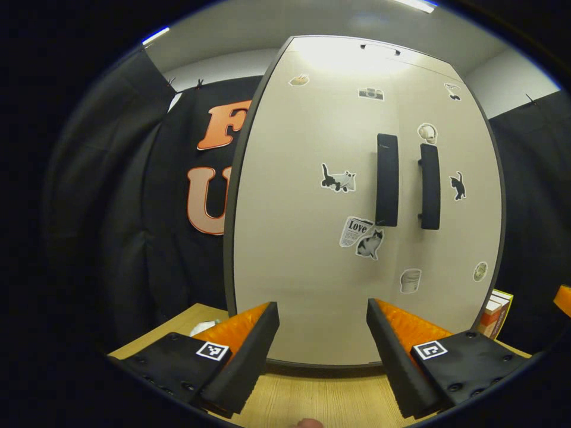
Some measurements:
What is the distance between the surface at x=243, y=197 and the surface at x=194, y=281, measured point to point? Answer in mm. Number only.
934
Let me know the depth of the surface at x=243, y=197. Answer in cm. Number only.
29.9
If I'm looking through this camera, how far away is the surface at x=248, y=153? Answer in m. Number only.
0.303
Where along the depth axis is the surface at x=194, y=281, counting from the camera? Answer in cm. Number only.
95.8
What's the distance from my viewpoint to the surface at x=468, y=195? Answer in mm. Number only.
229
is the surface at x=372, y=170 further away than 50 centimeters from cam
no
